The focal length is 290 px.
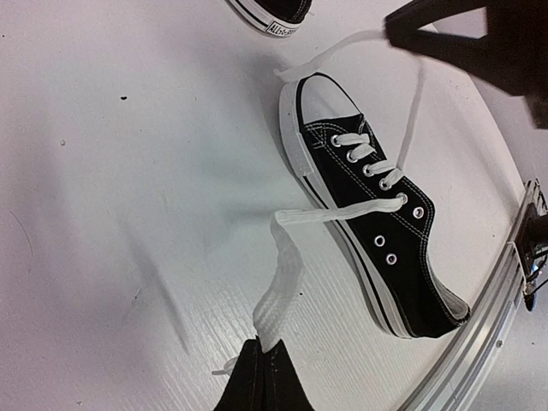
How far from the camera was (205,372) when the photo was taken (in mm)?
165

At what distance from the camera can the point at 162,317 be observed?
0.166 meters

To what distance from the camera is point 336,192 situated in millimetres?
214

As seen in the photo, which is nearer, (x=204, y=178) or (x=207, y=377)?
(x=207, y=377)

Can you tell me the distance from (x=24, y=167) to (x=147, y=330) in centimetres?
13.9

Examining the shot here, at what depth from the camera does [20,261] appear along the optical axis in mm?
136

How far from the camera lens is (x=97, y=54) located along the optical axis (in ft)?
0.644

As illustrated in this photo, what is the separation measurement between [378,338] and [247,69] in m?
0.269

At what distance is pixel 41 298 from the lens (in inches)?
5.38

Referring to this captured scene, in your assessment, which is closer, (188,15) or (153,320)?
(153,320)

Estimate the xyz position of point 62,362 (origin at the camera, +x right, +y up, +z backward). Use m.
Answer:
(-0.126, -0.100, -0.130)

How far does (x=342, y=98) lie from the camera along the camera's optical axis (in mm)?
235

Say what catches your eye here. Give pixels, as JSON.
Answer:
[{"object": "lace", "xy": [286, 267]}]

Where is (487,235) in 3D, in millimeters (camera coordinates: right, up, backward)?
(333, -52, -351)

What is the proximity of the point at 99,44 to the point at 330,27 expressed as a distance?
279 millimetres

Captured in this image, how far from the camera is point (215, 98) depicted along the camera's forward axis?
228 millimetres

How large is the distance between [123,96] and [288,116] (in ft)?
0.426
